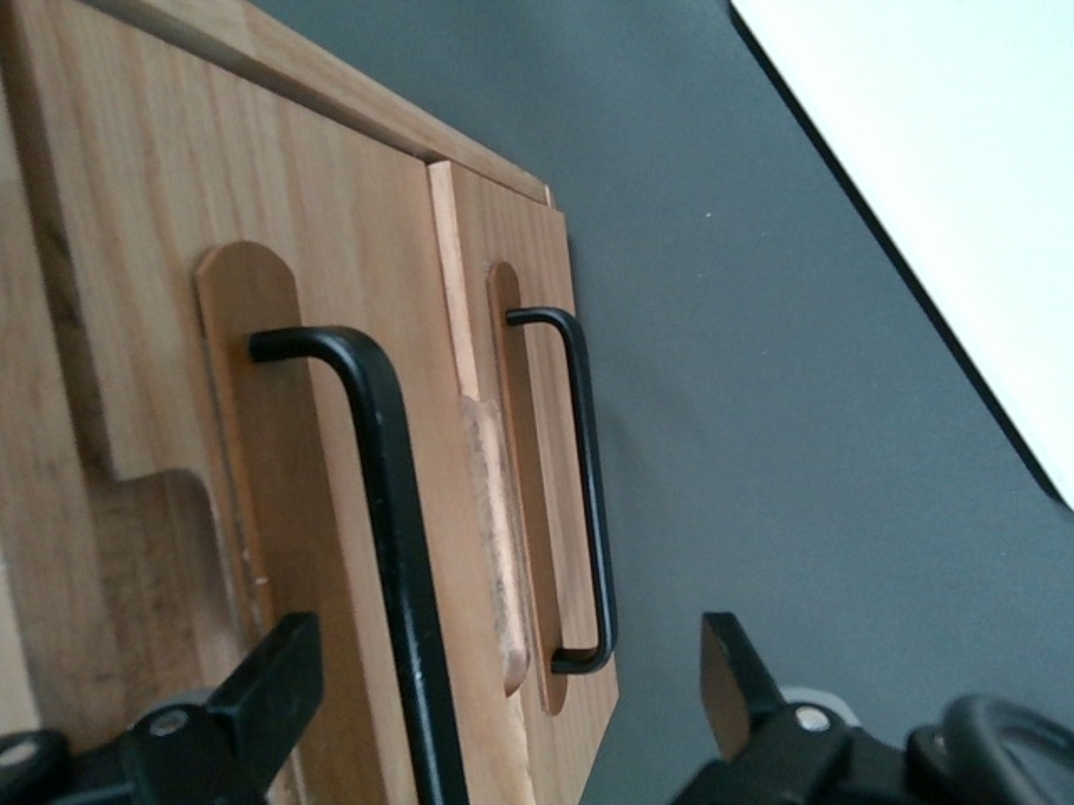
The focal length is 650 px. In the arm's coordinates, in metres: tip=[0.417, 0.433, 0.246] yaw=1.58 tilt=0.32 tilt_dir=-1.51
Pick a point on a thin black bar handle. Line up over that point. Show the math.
Thin black bar handle: pixel (348, 351)
Going straight down, the gripper lands at: (665, 428)
Error right in the picture ≈ -0.031 m
Error up in the picture ≈ 0.066 m
Picture right, in the arm's axes = (cos(yaw), sin(yaw)) = (cos(1.58), sin(1.58)) = (-0.009, 1.000)
Picture up, in the arm's axes = (-sin(yaw), cos(yaw)) = (-1.000, -0.009)
Move = error right * picture right + error up * picture up = -0.031 * (-0.009, 1.000) + 0.066 * (-1.000, -0.009) = (-0.066, -0.032) m
Target = tip + move = (0.417, 0.433) + (-0.066, -0.032) = (0.351, 0.401) m
Length of the move = sqrt((-0.066)^2 + (-0.032)^2) = 0.073 m
Already lined up (within 0.02 m)? 0.073 >= 0.02, so no
